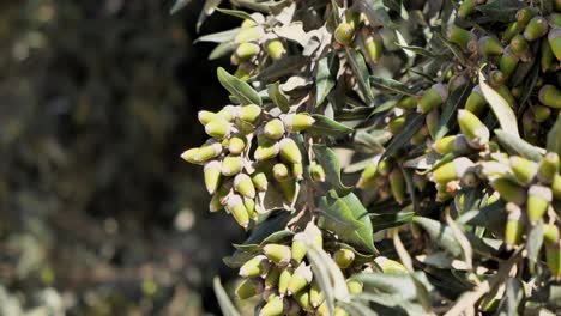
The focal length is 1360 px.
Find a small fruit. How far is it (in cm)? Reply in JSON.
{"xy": [472, 129], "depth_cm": 71.4}
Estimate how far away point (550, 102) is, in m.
0.755
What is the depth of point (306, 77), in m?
0.843
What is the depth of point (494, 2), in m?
0.771
